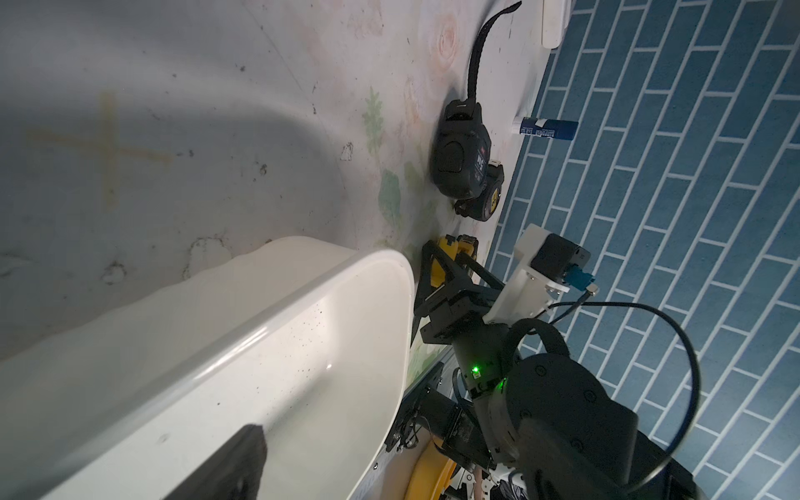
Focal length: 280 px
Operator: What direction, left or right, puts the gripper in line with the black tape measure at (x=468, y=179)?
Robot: Right
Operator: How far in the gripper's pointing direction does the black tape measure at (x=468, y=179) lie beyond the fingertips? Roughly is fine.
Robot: ~0.20 meters
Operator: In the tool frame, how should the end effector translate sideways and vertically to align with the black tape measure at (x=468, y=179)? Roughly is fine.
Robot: Right 0.07 meters / up 0.04 meters
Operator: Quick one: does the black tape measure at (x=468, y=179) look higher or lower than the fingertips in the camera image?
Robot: Higher
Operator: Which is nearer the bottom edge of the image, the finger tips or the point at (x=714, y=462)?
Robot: The point at (x=714, y=462)
